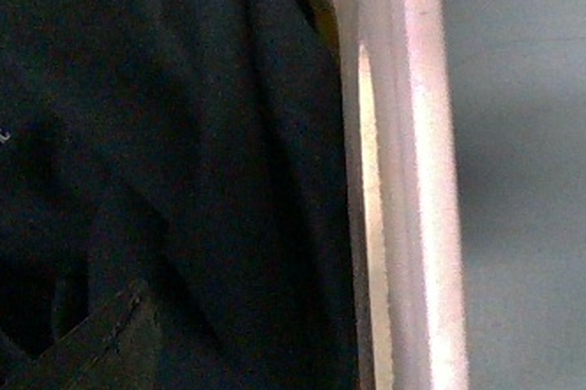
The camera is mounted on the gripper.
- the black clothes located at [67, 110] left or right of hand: left
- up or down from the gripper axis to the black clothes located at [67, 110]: down
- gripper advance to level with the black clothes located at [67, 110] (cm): 10.3
